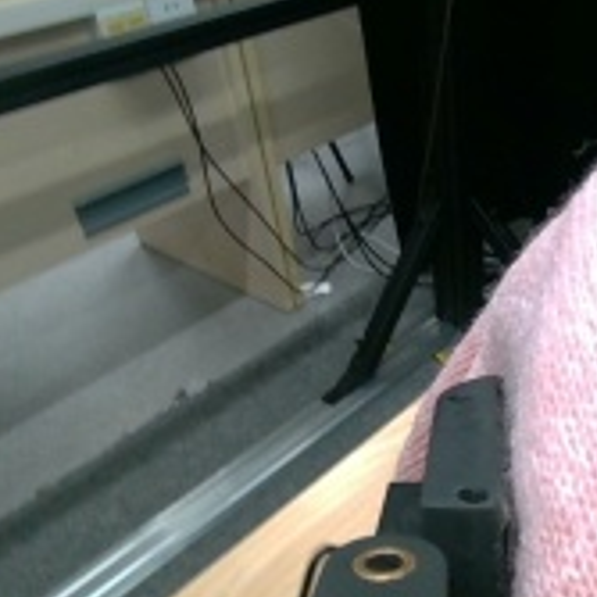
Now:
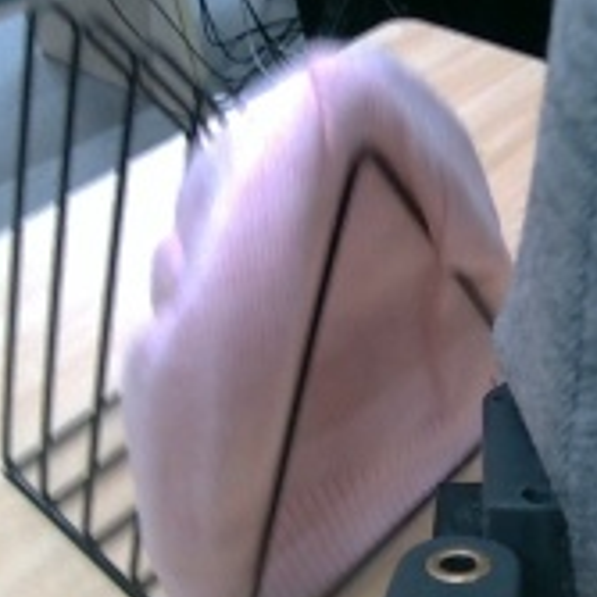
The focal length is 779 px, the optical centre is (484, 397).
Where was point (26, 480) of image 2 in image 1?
out of view
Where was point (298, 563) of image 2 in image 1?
out of view
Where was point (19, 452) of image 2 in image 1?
out of view
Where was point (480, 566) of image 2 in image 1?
on the gripper
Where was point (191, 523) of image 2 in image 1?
out of view
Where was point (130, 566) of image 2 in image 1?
out of view
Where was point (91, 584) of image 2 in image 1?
out of view
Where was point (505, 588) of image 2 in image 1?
on the gripper
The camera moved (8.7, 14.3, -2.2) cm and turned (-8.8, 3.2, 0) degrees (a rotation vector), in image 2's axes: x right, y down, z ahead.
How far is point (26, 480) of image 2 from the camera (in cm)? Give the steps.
Match in image 1: out of view, so can't triangulate
Depth by eye ≈ 34.4 cm
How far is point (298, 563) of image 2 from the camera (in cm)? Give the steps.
Match in image 1: out of view, so can't triangulate
Depth by eye ≈ 28.4 cm
